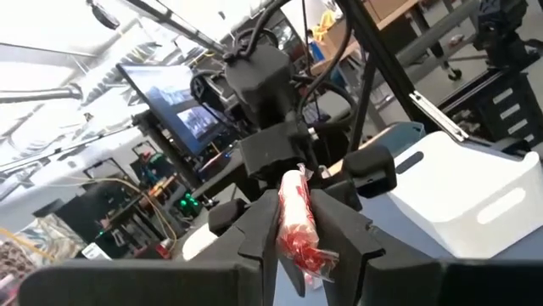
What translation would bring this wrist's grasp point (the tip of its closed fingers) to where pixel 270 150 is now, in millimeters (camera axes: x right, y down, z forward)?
(-13, -24, 122)

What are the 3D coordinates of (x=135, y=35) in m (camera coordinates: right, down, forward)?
(-2.288, -1.987, 4.504)

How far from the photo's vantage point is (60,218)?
4088 millimetres

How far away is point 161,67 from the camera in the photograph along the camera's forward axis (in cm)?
126.3

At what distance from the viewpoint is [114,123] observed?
4.95 m

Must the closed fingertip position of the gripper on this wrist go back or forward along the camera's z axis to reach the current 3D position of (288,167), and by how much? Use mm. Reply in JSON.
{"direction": "forward", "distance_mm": 137}

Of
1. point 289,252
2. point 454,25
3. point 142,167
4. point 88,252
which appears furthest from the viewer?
point 142,167

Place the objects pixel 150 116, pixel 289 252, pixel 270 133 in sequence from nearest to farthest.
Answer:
pixel 289 252 → pixel 270 133 → pixel 150 116

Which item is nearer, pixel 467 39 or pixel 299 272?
pixel 299 272

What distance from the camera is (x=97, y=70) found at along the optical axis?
4.43m

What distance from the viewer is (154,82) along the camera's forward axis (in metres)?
1.12

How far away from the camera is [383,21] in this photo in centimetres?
221.7

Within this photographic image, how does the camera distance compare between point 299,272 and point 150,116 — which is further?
point 150,116

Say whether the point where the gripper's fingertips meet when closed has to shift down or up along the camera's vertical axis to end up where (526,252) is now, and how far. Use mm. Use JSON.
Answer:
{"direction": "down", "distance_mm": 89}

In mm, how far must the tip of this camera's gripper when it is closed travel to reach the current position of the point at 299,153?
125

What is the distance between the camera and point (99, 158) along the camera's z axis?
491.6cm

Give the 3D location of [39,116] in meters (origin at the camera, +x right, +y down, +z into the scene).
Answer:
(-3.770, -0.638, 4.373)

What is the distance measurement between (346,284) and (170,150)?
3.926ft

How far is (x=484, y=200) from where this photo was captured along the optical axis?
298 millimetres

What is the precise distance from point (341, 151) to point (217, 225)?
2.433 ft

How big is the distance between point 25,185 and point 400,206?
5769 mm

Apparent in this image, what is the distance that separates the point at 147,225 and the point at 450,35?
4.81 meters

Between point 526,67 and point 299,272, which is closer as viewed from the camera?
point 299,272

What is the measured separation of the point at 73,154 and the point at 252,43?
565.9cm

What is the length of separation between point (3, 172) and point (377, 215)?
18.745 ft

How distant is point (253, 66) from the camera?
0.857 feet

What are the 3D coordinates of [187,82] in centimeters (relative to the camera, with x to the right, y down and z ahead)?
(-44.7, -38.0, 141.4)
